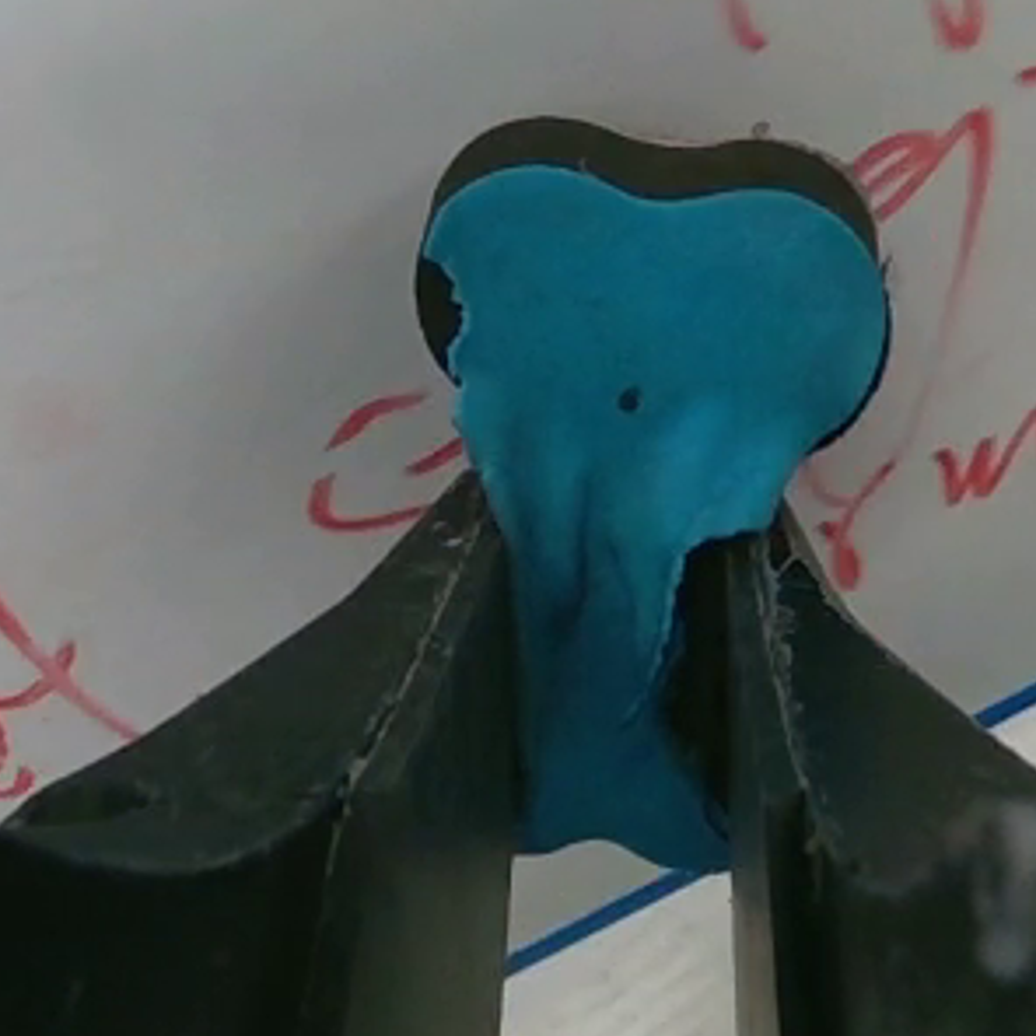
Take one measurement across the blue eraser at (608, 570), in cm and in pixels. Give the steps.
Actual size ≈ 5.9 cm
Edges: (563, 844), (680, 147)
Size in the image = sqrt((680 - 563)^2 + (844 - 147)^2) = 707 px
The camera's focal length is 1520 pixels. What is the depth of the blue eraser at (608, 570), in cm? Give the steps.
Distance = focal length * actual size / size in the image = 1520 * 5.9 / 707 = 12.7 cm
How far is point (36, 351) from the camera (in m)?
0.134
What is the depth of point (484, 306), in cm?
11.9
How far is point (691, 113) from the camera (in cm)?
13.7
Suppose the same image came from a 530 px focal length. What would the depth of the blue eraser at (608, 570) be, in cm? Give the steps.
Distance = focal length * actual size / size in the image = 530 * 5.9 / 707 = 4.4 cm
